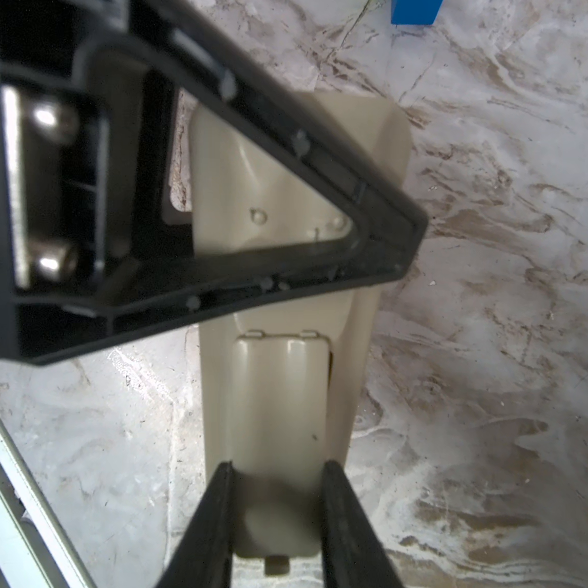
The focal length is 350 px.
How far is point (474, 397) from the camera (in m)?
0.206
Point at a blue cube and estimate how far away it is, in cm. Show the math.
Location: (411, 8)
Opposite edges: (392, 1), (442, 1)
Apparent size = 442 - 392 = 50 px
Physical size ~ 3.2 cm
Distance from the camera = focal length * physical size / apparent size = 350 * 3.2 / 50 = 22.4 cm
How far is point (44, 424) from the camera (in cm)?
22.2
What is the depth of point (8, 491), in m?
0.222
